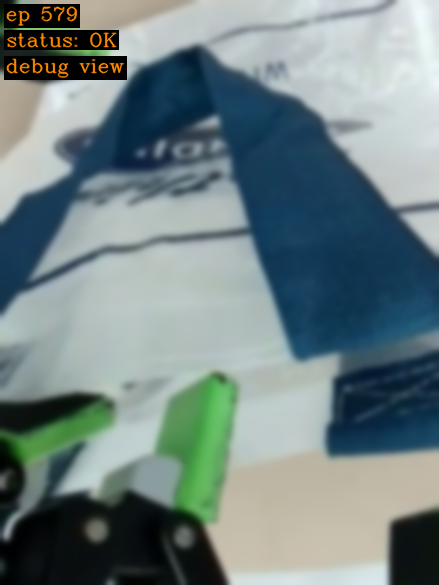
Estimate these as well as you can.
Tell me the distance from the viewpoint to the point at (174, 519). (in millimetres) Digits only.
112

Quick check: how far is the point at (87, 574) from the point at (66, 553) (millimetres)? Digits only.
6

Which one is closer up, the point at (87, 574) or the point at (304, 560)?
point at (87, 574)

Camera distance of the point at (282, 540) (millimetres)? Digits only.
756

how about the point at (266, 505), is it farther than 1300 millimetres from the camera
No

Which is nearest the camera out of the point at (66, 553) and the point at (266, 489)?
point at (66, 553)

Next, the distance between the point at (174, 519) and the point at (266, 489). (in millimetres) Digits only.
592

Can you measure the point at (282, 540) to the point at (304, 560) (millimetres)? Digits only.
77

